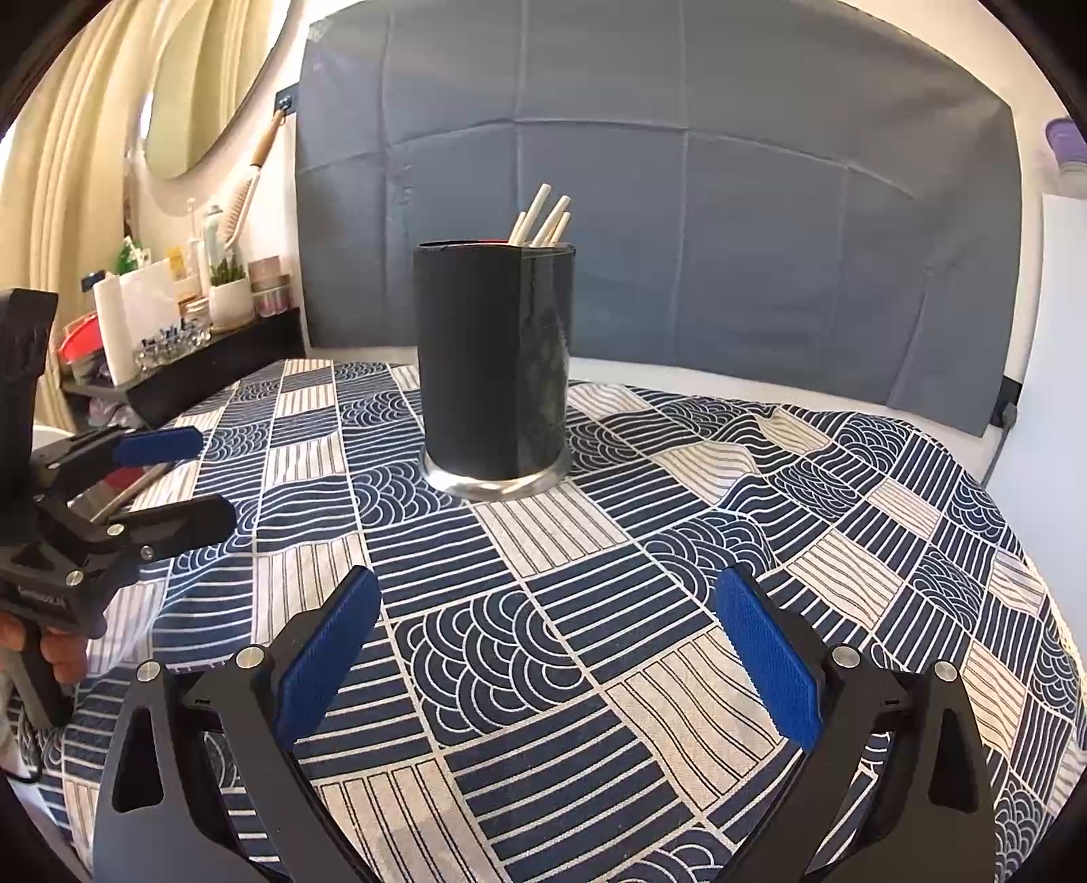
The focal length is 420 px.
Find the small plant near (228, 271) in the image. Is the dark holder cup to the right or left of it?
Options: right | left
right
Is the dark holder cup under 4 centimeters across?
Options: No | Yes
No
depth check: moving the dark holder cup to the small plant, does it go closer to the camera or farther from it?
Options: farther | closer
farther
